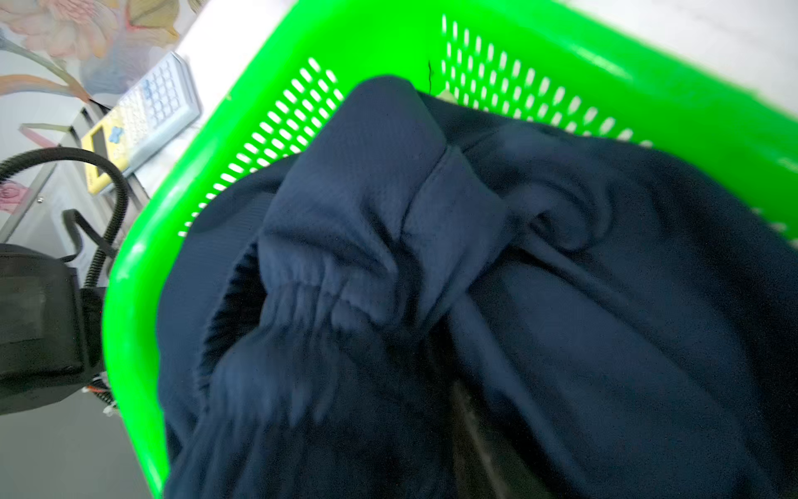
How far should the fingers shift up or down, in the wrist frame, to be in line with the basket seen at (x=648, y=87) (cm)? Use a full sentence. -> In the gripper's own frame, the basket seen at (x=648, y=87)'s up/down displacement from the approach line is 9 cm up.
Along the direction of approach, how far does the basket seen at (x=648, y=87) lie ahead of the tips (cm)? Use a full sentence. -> To be level with the basket seen at (x=648, y=87), the gripper must still advance 4 cm.
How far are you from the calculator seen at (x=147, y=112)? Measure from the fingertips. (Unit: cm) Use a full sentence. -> Right now, the calculator seen at (x=147, y=112) is 38 cm from the gripper tips.
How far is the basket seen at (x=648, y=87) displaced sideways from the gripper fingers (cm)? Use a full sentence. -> Taken left-right from the claw, the basket seen at (x=648, y=87) is located 8 cm right.
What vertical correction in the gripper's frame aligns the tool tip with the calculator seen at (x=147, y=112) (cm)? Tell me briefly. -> Move the gripper 7 cm up.
